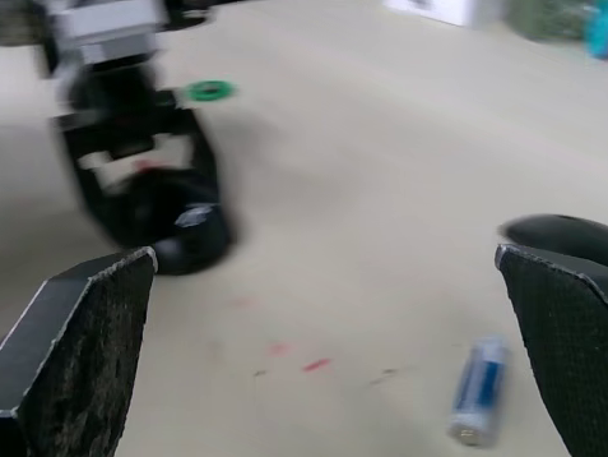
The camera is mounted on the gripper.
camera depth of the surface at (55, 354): 2 in
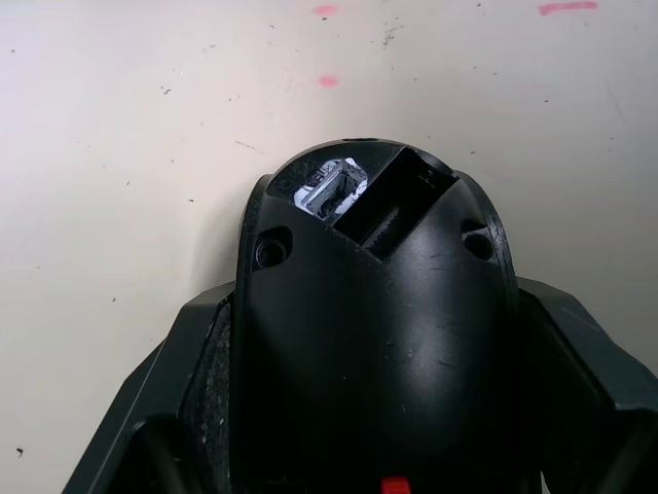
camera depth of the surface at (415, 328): 3 in
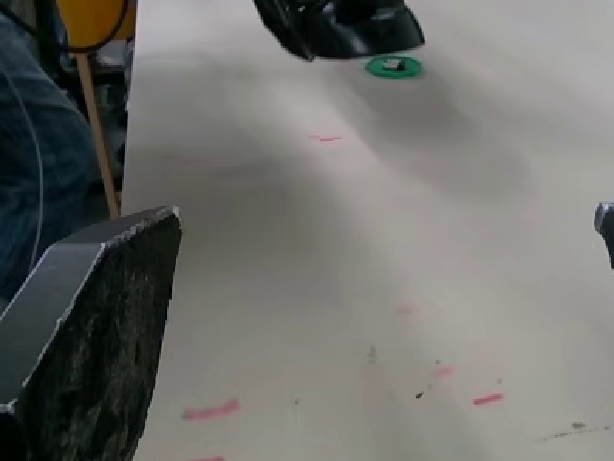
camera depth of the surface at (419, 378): 9 in
